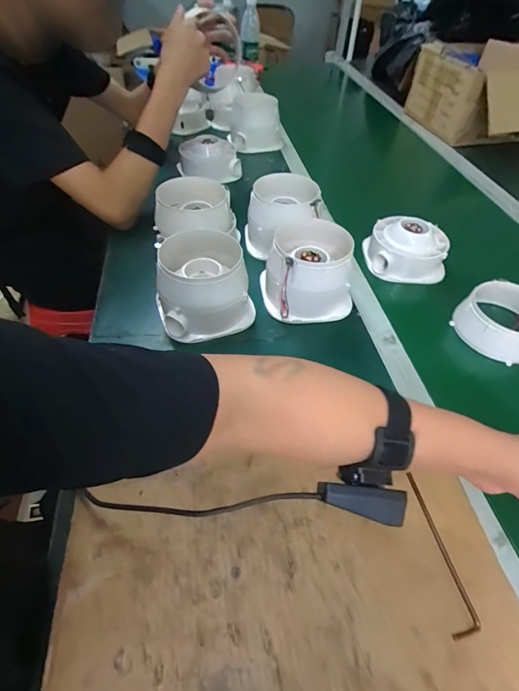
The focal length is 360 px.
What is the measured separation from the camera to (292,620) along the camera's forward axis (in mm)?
301

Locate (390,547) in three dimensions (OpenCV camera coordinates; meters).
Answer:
(0.122, 0.188, 0.334)

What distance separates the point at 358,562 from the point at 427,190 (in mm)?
1246

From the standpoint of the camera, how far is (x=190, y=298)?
0.47 m

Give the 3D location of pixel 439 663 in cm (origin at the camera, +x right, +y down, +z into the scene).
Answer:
(14.3, 25.3, 28.5)

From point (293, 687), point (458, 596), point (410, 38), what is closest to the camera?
point (293, 687)

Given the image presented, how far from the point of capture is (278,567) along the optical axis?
324mm

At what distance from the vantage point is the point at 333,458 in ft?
0.97

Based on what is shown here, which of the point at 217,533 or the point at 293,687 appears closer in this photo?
the point at 293,687

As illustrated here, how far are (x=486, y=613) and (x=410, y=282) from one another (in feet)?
1.55

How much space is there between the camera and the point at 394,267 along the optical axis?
618mm

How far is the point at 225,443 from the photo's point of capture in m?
0.27

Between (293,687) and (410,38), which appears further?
(410,38)

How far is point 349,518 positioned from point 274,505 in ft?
0.25

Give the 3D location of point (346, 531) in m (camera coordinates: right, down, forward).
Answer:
(0.084, 0.179, 0.346)

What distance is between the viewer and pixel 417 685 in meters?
0.28

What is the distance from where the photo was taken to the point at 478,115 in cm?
93.4

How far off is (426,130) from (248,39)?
0.70 meters

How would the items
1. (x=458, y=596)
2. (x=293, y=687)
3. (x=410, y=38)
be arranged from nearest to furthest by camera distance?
1. (x=293, y=687)
2. (x=458, y=596)
3. (x=410, y=38)

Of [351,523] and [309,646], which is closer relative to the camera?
[309,646]

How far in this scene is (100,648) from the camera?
0.924 feet

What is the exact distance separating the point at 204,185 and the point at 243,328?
0.29 meters

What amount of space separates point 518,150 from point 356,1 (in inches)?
36.85
